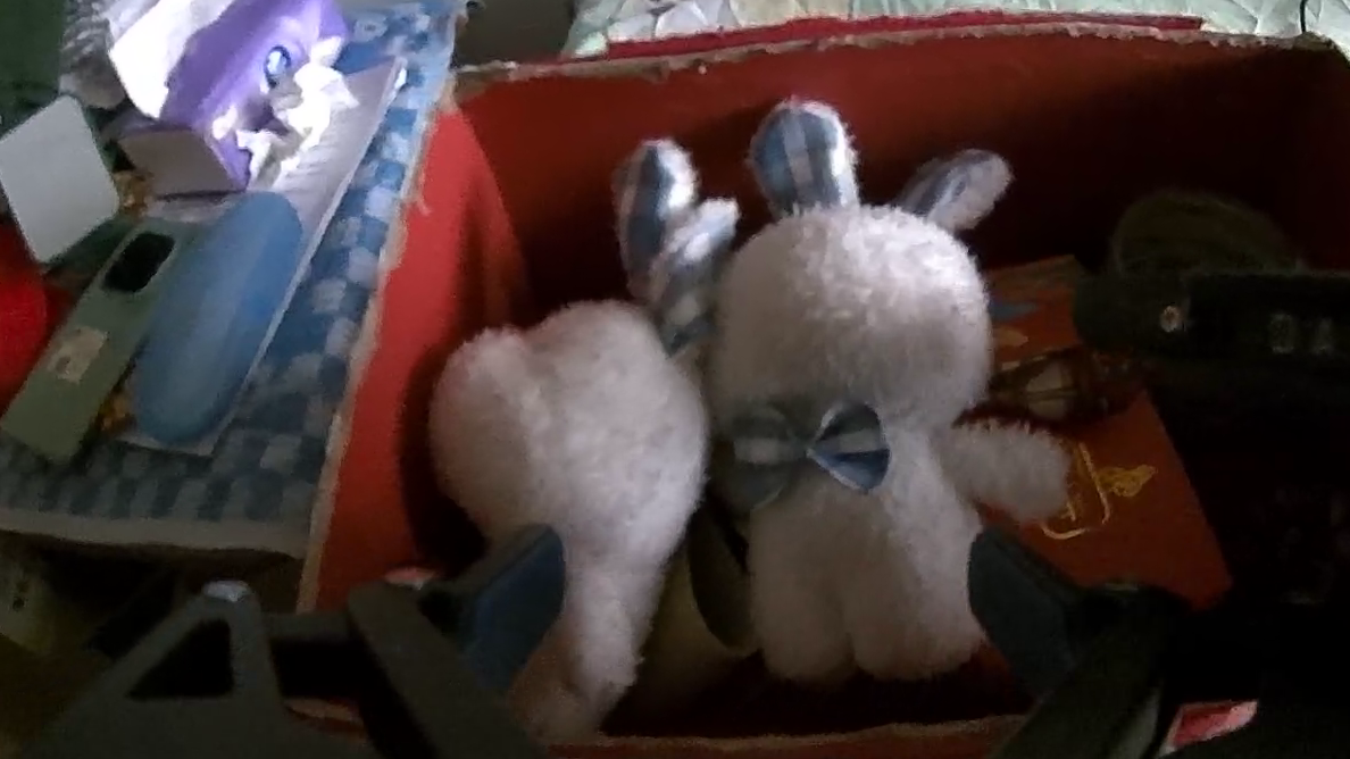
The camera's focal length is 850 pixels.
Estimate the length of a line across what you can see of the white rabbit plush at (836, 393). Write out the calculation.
Real size ≈ 7.1 cm
Opposite edges: (714, 418), (990, 363)
Size in the image = √((990 − 714)² + (418 − 363)²) = 281 px
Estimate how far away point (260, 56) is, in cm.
43.4
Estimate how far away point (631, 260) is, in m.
0.225
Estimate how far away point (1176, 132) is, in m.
0.262
